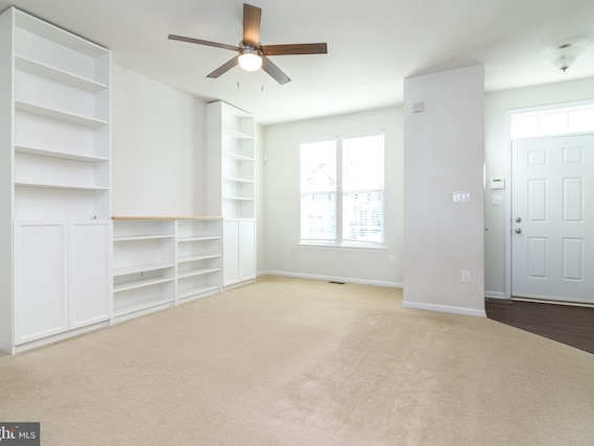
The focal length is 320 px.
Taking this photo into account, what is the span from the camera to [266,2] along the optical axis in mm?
2563

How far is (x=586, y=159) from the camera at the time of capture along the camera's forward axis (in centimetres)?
401

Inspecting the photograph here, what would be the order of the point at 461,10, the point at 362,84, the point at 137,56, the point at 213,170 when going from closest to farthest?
the point at 461,10, the point at 137,56, the point at 362,84, the point at 213,170

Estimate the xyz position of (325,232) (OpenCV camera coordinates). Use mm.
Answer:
(519, 171, 5797)

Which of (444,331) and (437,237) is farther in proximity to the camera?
(437,237)

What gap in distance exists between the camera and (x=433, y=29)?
2935 millimetres

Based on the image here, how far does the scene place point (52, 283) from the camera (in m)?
2.85

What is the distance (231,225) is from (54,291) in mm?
2483

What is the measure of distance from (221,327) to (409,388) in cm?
193

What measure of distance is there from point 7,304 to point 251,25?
298cm

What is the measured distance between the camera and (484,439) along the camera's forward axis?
159 cm

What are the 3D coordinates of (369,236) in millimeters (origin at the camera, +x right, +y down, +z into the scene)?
(1231, 231, 5399)

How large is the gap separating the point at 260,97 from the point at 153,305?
3.16 metres

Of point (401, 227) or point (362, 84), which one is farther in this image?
point (401, 227)

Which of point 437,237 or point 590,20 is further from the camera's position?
point 437,237

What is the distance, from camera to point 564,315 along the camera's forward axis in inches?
143

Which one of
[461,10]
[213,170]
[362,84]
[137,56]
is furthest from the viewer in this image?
[213,170]

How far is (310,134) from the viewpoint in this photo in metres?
5.88

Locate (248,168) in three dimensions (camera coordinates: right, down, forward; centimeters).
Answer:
(-84, -95, 560)

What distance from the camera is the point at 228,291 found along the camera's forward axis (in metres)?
4.83

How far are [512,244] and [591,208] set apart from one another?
979 millimetres

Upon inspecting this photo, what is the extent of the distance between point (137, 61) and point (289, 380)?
3.67 meters

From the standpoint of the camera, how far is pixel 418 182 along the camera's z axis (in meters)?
3.97
